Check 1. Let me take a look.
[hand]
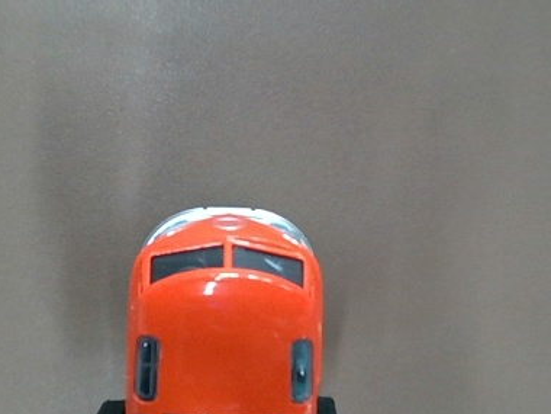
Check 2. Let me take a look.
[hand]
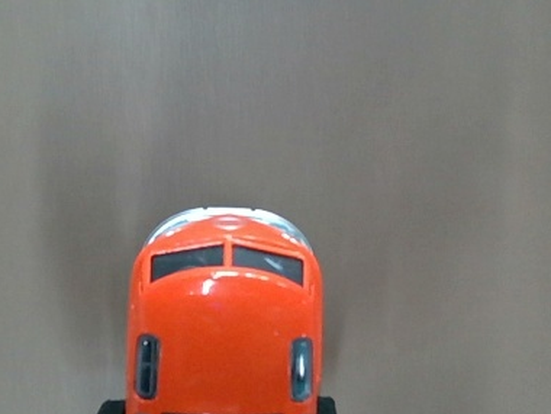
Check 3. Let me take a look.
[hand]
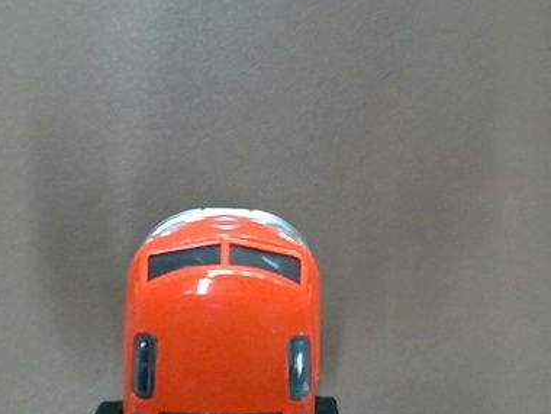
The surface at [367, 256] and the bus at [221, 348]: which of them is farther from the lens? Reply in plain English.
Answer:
That would be the surface at [367, 256].
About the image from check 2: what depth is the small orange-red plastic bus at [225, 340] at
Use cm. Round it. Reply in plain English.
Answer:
Roughly 12 centimetres from the viewpoint.
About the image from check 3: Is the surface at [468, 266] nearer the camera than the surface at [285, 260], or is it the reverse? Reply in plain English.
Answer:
The surface at [285, 260] sits closer.
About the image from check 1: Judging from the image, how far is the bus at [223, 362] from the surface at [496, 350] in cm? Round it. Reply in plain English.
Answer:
My estimate is 10 centimetres.
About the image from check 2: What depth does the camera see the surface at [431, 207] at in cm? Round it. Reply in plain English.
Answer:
Somewhere near 17 centimetres.
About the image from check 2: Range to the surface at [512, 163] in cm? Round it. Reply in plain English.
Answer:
Around 17 centimetres.
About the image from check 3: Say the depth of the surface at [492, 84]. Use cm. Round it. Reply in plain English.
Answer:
About 17 centimetres from the camera.
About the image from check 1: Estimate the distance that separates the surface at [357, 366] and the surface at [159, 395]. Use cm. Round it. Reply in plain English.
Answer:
I get 7 centimetres.
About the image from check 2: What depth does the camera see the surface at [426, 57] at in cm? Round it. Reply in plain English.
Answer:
Approximately 17 centimetres.
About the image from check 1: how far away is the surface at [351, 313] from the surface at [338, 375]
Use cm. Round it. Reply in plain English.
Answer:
2 centimetres or so.
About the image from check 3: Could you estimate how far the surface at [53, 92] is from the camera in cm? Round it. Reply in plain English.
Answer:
16 centimetres.
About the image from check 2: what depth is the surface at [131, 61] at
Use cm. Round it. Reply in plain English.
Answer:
About 16 centimetres.
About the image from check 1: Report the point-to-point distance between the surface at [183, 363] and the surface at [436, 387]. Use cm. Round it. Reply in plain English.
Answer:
Just about 9 centimetres.
